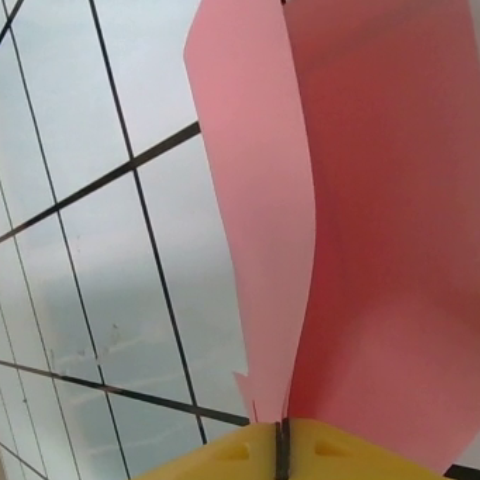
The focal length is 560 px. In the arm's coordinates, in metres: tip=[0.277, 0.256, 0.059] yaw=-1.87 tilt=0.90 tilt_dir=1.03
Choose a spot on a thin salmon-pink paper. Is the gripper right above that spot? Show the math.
Thin salmon-pink paper: pixel (238, 59)
Spot straight below the gripper: (445, 367)
Offset right in the image ~ -0.069 m
Offset up in the image ~ 0.068 m
Image right, in the arm's axes = (cos(yaw), sin(yaw)) = (cos(-1.87), sin(-1.87)) = (-0.295, -0.956)
Image up, in the arm's axes = (-sin(yaw), cos(yaw)) = (0.956, -0.295)
Move = offset right * image right + offset up * image up = -0.069 * (-0.295, -0.956) + 0.068 * (0.956, -0.295) = (0.085, 0.046) m
New position = tip + move = (0.277, 0.256) + (0.085, 0.046) = (0.362, 0.302) m
Length of the move = sqrt(0.085**2 + 0.046**2) = 0.097 m
Lined up (within 0.02 m)? 0.097 >= 0.02, so no
